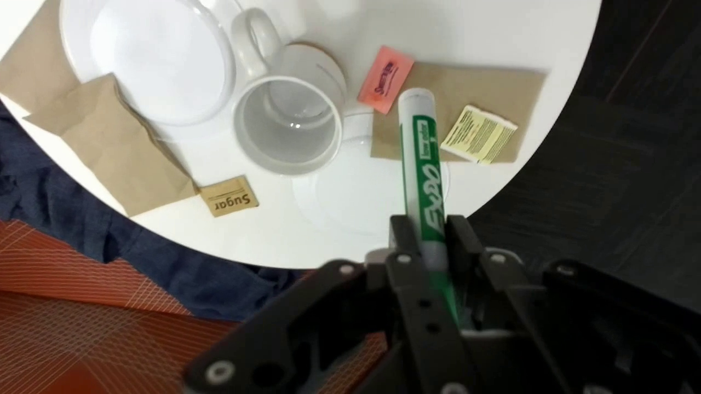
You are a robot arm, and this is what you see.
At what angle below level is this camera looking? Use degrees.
54
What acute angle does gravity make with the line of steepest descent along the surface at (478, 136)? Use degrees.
88
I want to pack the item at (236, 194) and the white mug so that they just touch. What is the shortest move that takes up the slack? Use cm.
10.2
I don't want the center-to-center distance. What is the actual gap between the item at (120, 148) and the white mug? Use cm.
13.2
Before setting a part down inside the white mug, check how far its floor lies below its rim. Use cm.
9.8
